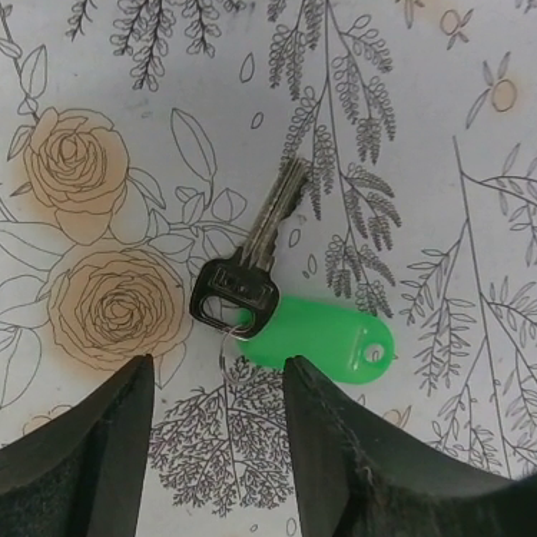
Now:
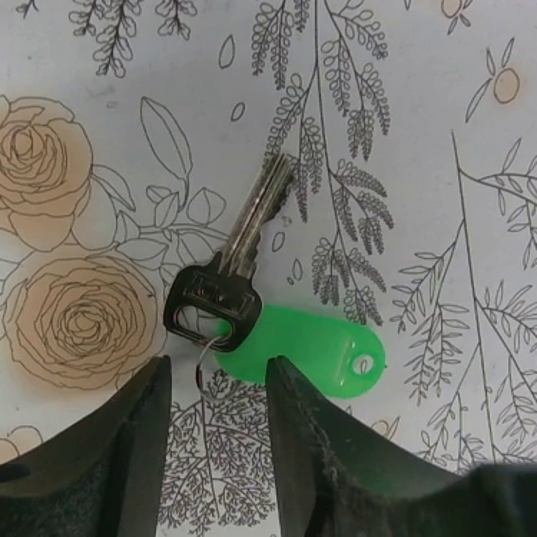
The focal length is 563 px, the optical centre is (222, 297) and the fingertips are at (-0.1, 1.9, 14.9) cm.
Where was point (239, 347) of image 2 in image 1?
[258, 334]
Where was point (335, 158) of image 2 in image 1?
[346, 162]
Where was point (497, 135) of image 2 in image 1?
[497, 140]
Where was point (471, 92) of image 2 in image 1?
[471, 101]
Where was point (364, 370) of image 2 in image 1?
[375, 359]
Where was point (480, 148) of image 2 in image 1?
[481, 152]
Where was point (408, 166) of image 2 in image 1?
[414, 169]
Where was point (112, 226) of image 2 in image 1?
[145, 223]
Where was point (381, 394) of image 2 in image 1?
[392, 383]
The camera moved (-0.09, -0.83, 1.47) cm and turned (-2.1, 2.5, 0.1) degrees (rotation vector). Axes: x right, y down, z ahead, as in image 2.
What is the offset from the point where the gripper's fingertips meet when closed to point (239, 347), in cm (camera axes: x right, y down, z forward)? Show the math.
Same point in image 1: (258, 334)
Lens distortion: small
Corrected for the turn = (258, 334) rotated by (2.1, -2.5, -0.1) degrees = (233, 313)
Shift in y = 313 - 347 = -34 px
Pixels from centre = 313 - 297 = 16 px
Depth = (focal length * move down - pixels from centre * move ahead) / shift = (563 * (-0.83) - 16 * 1.47) / (-34) = (-467.29 - 23.52) / (-34) = -490.81 / (-34) = 14.4 cm
Right of the camera = (x - centre x) * depth / focal length = (239 - 222) * 14.4 / 563 = 0.4 cm
Down from the camera = (y - centre y) * depth / focal length = (347 - 297) * 14.4 / 563 = 1.3 cm
From the fingertips = (right, down, depth) - fingertips = (0.4, 1.3, 14.4) - (-0.1, 1.9, 14.9) = (0.5, -0.6, -0.5) cm
Between the fingers? yes
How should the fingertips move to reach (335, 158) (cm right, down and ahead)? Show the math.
Same point in image 1: (346, 162)
Lens distortion: small
Corrected for the turn = (346, 162) rotated by (2.1, -2.5, -0.1) degrees = (321, 141)
Shift in y = 141 - 158 = -17 px
Pixels from centre = 141 - 297 = -156 px
Depth = (focal length * move down - pixels from centre * move ahead) / shift = (563 * (-0.83) - (-156) * 1.47) / (-17) = (-467.29 - (-229.32)) / (-17) = -237.97 / (-17) = 14.0 cm
Right of the camera = (x - centre x) * depth / focal length = (335 - 222) * 14.0 / 563 = 2.8 cm
Down from the camera = (y - centre y) * depth / focal length = (158 - 297) * 14.0 / 563 = -3.5 cm
From the fingertips = (right, down, depth) - fingertips = (2.8, -3.5, 14.0) - (-0.1, 1.9, 14.9) = (2.9, -5.4, -0.9) cm
Between the fingers? no
